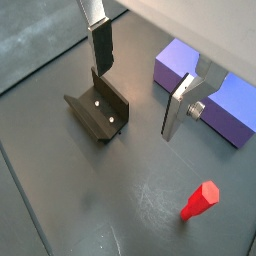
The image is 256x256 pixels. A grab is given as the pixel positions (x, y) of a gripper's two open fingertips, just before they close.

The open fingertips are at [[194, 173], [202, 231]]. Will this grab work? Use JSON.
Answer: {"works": true}

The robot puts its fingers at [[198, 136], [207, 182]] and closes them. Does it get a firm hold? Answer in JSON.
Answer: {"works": false, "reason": "misses"}

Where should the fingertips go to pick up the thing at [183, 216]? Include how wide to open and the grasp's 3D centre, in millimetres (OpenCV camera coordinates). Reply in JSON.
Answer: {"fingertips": [[190, 182], [212, 220]], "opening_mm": 44, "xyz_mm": [105, 76, 215]}

